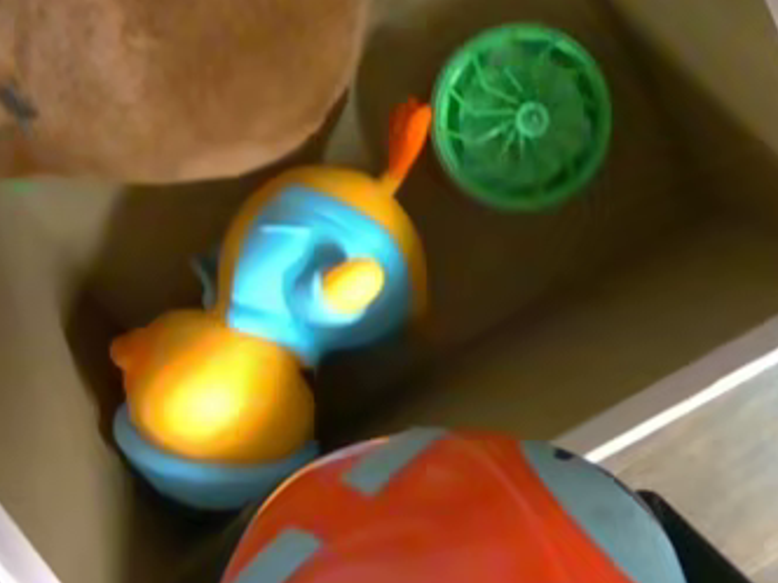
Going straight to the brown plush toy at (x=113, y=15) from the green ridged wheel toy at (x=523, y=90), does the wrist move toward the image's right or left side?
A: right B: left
B
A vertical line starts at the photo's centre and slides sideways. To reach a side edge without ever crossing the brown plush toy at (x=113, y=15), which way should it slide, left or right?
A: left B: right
B
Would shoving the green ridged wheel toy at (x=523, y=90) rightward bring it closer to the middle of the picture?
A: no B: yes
A
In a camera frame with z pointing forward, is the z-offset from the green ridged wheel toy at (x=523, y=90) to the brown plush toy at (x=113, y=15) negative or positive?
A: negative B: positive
A
